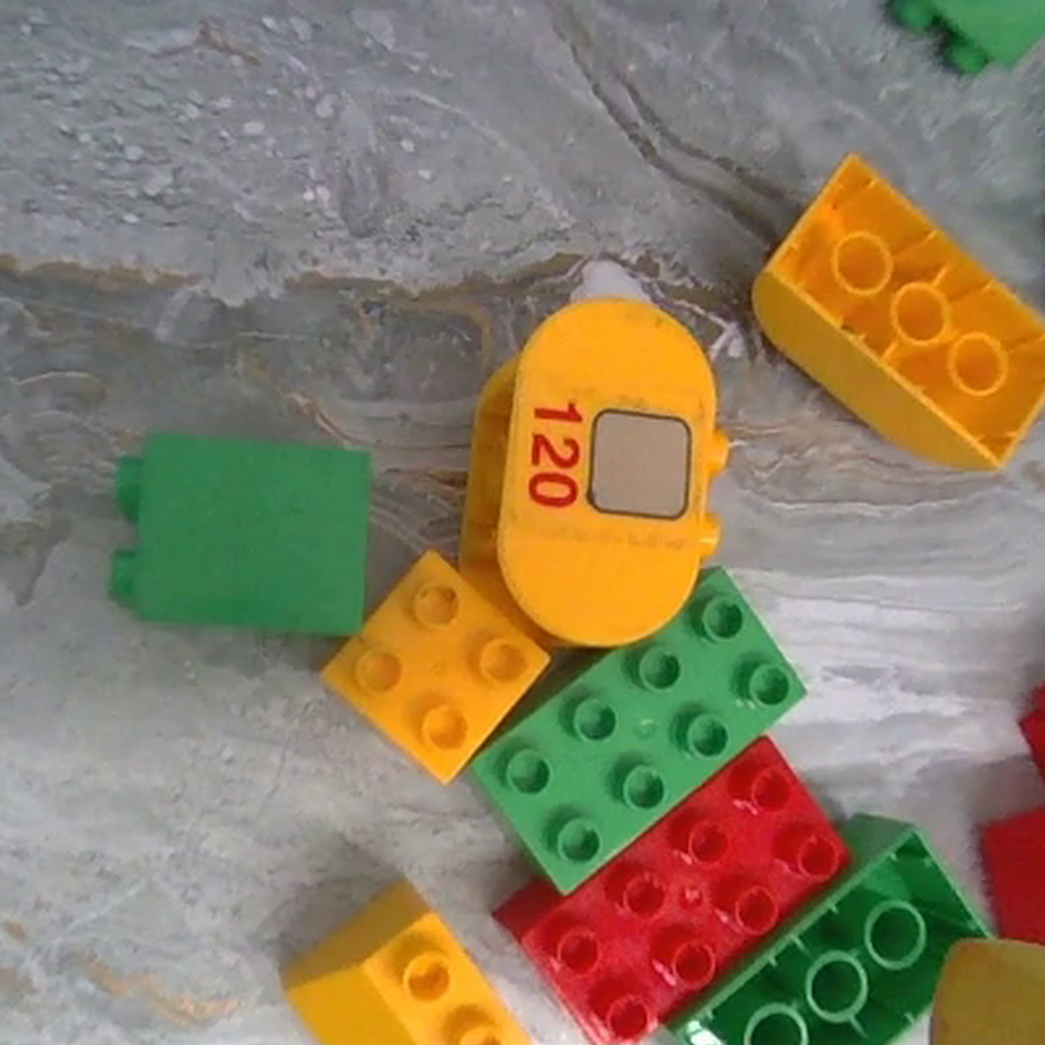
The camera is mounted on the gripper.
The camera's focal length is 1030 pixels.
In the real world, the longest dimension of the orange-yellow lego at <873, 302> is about 63mm.
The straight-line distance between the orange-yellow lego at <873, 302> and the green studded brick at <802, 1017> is 145mm.
